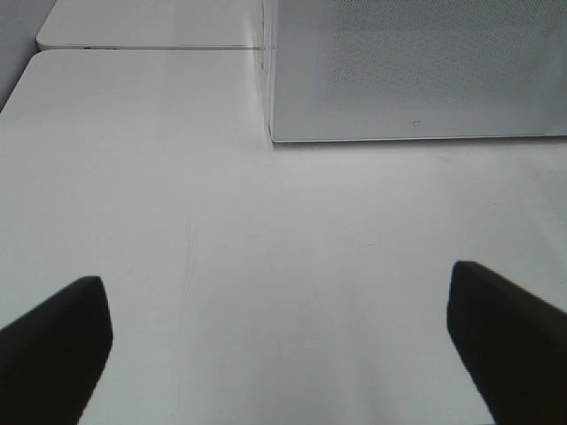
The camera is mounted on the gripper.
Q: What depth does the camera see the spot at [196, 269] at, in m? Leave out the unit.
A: 0.422
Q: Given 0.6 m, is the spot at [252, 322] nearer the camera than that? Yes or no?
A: Yes
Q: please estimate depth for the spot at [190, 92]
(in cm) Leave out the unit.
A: 61.5
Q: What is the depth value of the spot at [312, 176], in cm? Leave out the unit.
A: 50.9
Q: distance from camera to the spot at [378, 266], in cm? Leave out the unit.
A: 42.9
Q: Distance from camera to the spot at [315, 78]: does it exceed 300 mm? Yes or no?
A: Yes
